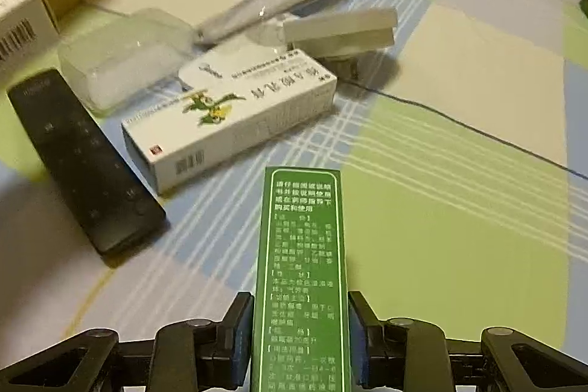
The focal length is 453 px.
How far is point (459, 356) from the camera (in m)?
0.086
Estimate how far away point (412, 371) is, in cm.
7.6
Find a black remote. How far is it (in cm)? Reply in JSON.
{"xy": [84, 157], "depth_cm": 22.4}
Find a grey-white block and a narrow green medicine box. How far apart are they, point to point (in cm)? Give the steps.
Grey-white block: at (338, 34), depth ≈ 26.7 cm
Narrow green medicine box: at (301, 259), depth ≈ 12.5 cm
Gap across the image ≈ 12.0 cm
Depth gap = 26.7 - 12.5 = 14.2 cm
Straight-line distance = √(gap across the image² + depth gap²) = √(12.0² + 14.2²) = 18.6 cm
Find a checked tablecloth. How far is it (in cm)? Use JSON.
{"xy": [483, 230], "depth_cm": 24.1}
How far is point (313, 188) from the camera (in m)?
0.139
